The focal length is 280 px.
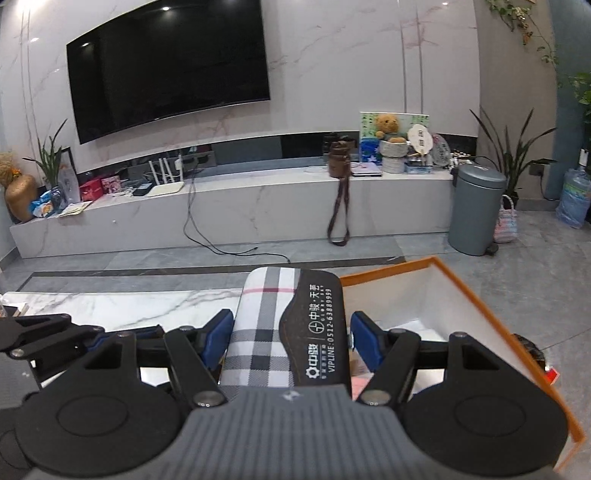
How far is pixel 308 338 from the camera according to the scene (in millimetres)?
113

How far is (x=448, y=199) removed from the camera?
4.150 feet

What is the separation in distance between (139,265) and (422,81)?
1.76 metres

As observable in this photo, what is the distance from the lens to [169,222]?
4.463 feet

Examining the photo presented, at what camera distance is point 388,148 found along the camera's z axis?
4.137 ft

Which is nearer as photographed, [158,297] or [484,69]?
[158,297]

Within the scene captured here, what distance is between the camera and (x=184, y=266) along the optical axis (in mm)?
1288

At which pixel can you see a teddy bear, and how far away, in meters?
(389, 126), 1.248 meters

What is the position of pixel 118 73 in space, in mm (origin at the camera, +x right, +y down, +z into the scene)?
(-926, -890, 1098)

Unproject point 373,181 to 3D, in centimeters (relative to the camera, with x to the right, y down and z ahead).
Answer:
(35.5, -26.6, 124.8)

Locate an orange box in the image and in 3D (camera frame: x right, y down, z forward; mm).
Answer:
[465, 309], at (185, 74, 263)

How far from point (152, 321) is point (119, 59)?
1443 millimetres

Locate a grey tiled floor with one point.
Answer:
(544,236)

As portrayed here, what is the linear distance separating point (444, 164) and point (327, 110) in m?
0.67

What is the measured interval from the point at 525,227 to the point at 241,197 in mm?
1667

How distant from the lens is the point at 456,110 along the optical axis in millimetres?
1271

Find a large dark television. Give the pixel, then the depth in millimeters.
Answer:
[169, 69], 1115 millimeters

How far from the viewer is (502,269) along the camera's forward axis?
1.05 m

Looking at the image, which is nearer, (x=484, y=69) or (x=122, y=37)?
(x=122, y=37)

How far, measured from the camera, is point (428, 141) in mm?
1298

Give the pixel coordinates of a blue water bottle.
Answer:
(575,198)

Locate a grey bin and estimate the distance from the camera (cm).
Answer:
(476, 210), 106.5 cm

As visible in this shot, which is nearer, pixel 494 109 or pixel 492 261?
pixel 492 261
